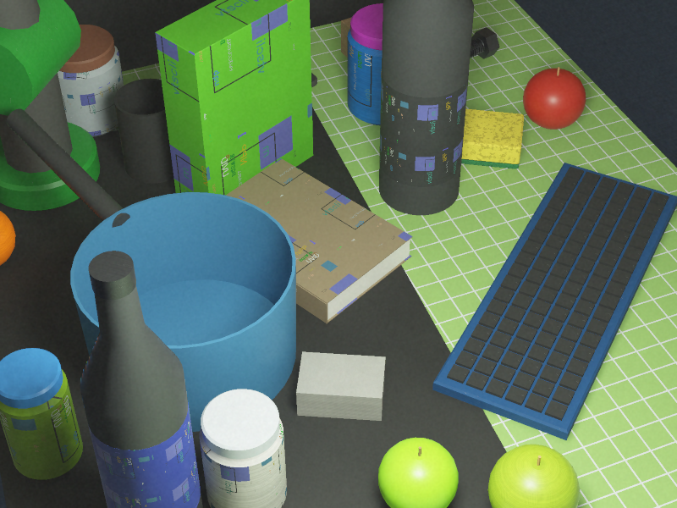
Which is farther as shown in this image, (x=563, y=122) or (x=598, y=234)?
(x=563, y=122)

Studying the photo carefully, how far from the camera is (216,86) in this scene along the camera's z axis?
119.4cm

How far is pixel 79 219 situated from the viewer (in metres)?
1.299

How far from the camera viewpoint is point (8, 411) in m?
0.988

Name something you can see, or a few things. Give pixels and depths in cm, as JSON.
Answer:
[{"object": "box", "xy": [236, 91], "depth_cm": 122.0}, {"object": "block", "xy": [341, 386], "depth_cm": 108.6}]

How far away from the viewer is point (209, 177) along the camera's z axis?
4.117 ft

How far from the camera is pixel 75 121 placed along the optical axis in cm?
138.0

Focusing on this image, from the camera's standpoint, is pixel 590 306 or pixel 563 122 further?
pixel 563 122

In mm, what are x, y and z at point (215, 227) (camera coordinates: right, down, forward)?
(-119, -26, 1176)

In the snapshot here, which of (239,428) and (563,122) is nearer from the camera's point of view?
(239,428)

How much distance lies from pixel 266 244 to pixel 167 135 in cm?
22.4

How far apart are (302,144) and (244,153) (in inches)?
3.67

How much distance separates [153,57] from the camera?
1.717 meters

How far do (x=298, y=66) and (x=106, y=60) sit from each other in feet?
0.750

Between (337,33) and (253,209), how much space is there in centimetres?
49.0

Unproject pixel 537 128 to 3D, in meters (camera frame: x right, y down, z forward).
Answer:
(0.232, -0.146, 1.411)

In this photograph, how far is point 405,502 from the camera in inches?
38.86

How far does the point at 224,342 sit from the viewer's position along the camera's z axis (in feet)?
3.338
